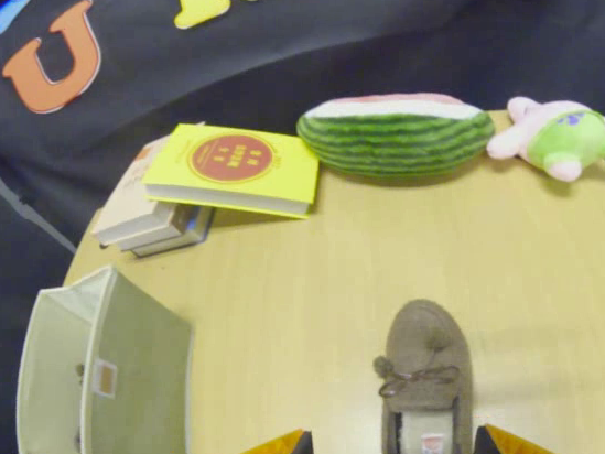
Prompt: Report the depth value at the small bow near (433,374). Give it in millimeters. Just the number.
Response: 252

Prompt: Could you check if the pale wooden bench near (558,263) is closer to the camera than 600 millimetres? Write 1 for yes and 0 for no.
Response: 1

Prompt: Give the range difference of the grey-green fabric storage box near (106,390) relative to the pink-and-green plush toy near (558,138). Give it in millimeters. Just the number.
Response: -85

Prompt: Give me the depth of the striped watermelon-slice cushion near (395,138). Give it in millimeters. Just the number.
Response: 453

